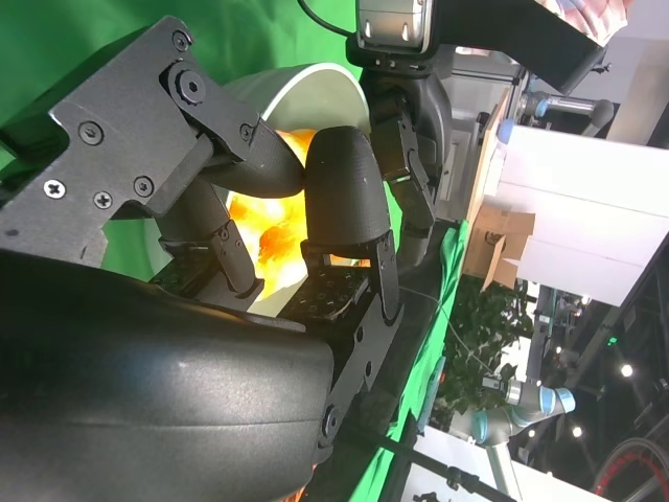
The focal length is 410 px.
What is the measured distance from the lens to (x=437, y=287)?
1.232 metres

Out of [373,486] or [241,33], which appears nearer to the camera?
[241,33]

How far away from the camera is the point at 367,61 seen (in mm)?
321

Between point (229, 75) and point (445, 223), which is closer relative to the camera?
point (229, 75)

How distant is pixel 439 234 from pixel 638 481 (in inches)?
181.46

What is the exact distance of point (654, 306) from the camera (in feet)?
14.515

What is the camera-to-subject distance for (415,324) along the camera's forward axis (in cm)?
114.4

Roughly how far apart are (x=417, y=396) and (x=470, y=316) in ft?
11.482

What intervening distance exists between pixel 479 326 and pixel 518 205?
2.370m

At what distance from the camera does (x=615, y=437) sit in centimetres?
445.4

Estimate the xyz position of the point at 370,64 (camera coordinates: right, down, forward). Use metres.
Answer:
(0.025, -0.147, 0.321)

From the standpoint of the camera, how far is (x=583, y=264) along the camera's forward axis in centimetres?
260.7

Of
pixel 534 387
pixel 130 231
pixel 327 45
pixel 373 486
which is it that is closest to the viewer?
pixel 130 231

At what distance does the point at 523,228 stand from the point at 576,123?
0.800 metres

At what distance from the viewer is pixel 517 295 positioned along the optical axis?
14.967 ft

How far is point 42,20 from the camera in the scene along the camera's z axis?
7.00 inches

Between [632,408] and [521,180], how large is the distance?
11.768ft

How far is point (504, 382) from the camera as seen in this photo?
4.092 ft

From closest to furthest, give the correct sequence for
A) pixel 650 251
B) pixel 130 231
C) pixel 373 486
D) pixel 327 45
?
pixel 130 231
pixel 327 45
pixel 373 486
pixel 650 251

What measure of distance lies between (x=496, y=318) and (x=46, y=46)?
4.851 metres

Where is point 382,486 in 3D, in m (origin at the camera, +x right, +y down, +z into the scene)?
(0.109, 0.601, 1.024)

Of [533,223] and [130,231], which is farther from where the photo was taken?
[533,223]

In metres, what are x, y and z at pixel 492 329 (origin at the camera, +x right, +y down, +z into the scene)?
(1.723, 0.895, 4.542)
